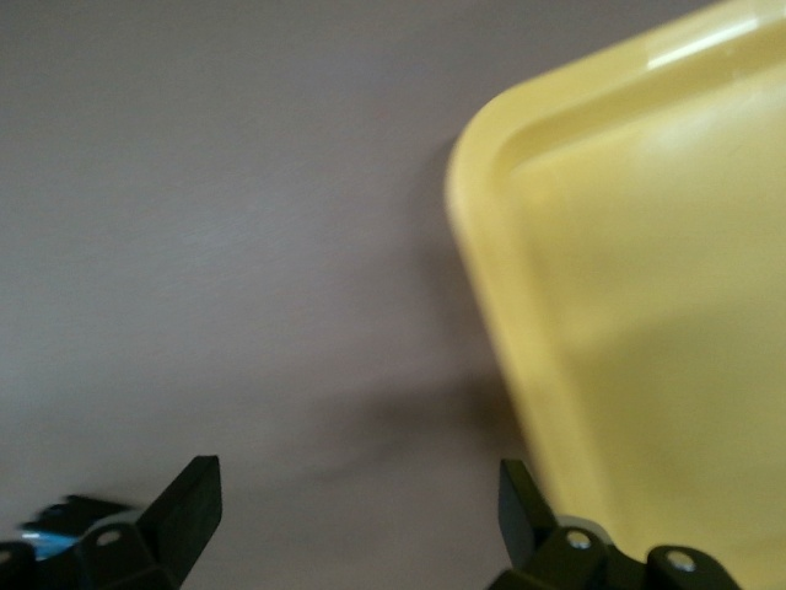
Seen from my wrist camera, is the yellow tray @ [618, 184] above or below my line, and how far, in inches? Leave out the unit. Positive means up. 4.0
Would the yellow tray @ [618, 184] remain out ahead of the end effector after it moves 0.83 inches forward? (yes/no) Yes.
Relative to where the hand is now, is the yellow tray @ [618, 184] left or right? right
